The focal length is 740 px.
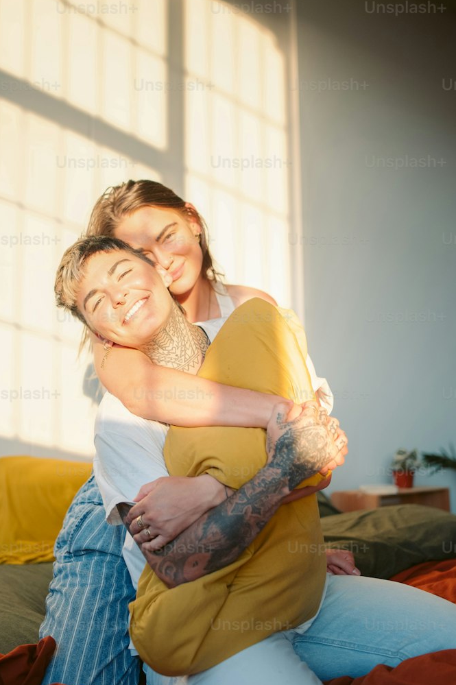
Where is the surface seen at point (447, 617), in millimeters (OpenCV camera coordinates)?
(456, 572, 1561)

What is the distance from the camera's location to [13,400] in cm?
308

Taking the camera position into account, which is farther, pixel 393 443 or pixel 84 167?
pixel 393 443

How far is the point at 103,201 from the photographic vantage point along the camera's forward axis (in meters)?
2.21

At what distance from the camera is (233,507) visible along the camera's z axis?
52.2 inches

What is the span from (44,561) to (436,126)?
3846 mm

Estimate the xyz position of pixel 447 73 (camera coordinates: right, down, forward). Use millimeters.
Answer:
(1515, -1858, 5181)

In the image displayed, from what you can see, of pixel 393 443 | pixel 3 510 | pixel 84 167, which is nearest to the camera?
pixel 3 510

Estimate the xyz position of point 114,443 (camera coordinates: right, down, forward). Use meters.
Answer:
(-0.24, 0.21, 1.55)

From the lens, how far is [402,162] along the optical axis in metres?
4.80

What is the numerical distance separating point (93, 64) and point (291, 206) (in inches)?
52.1

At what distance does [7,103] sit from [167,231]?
1510 mm

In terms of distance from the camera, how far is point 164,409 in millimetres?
1519

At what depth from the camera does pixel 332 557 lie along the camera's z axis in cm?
190

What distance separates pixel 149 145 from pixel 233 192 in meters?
0.53

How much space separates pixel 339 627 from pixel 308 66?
11.7 ft

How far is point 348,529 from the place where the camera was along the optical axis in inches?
115

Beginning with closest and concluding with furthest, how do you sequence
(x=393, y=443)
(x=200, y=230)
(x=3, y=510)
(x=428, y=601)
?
1. (x=428, y=601)
2. (x=200, y=230)
3. (x=3, y=510)
4. (x=393, y=443)

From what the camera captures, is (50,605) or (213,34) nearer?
(50,605)

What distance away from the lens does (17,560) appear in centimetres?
275

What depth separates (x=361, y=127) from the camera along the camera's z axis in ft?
15.0

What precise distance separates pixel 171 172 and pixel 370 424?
72.8 inches

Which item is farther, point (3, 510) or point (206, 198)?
point (206, 198)
